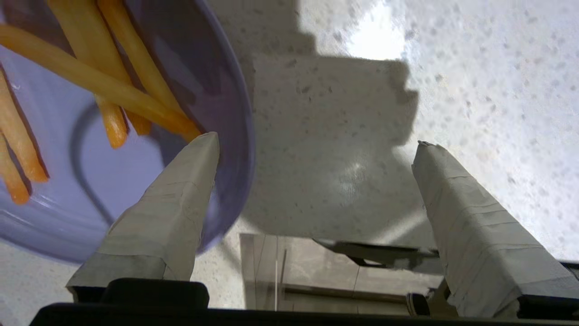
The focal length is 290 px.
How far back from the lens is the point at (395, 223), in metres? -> approx. 0.186 m
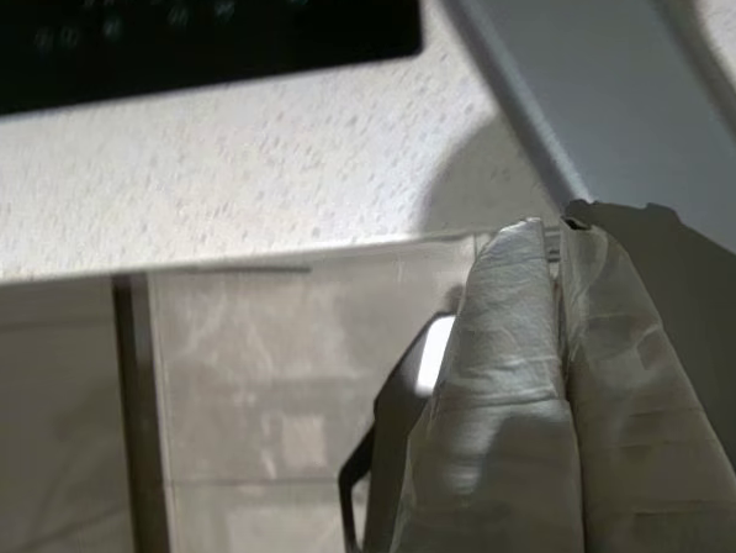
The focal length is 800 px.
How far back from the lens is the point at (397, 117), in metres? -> approx. 0.427 m
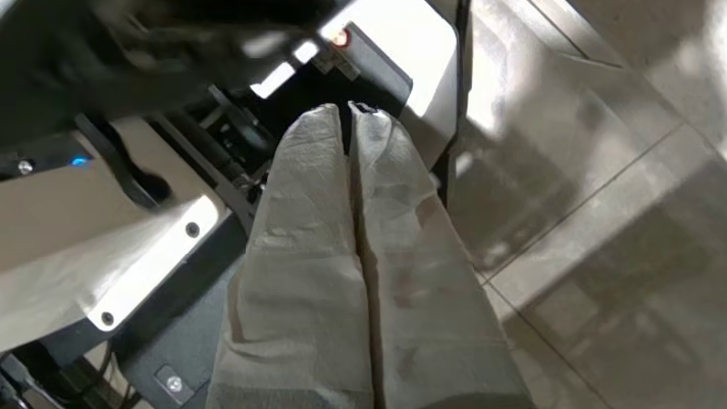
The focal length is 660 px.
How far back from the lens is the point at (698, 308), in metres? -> approx. 1.183 m
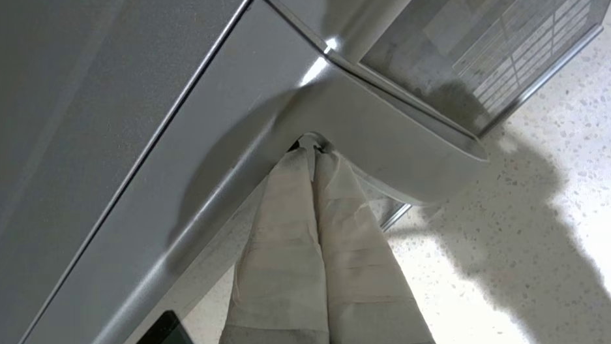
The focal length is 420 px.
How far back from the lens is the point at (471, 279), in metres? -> approx. 0.330 m
